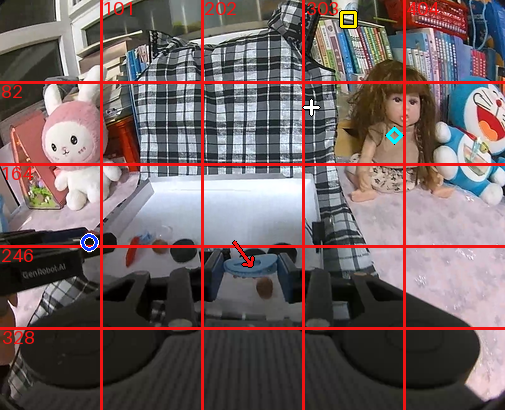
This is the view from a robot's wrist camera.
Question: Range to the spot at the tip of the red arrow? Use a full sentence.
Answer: Relative to the camera, the spot at the tip of the red arrow sits at a depth of 13.4 cm.

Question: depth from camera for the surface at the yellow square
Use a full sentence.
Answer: From where the picture was taken, the surface at the yellow square is about 35.6 cm away.

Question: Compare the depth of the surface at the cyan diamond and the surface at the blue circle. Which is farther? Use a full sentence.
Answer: Between the surface at the cyan diamond and the surface at the blue circle, the greater distance from the camera belongs to the surface at the cyan diamond.

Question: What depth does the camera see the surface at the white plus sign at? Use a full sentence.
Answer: The distance from the camera to the surface at the white plus sign is 38.6 cm.

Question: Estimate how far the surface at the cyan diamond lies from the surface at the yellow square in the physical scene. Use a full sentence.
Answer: The distance separating the surface at the yellow square and the surface at the cyan diamond is roughly 27.9 cm.

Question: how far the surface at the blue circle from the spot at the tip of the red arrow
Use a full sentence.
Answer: distance from the surface at the blue circle to the spot at the tip of the red arrow is roughly 13.4 cm

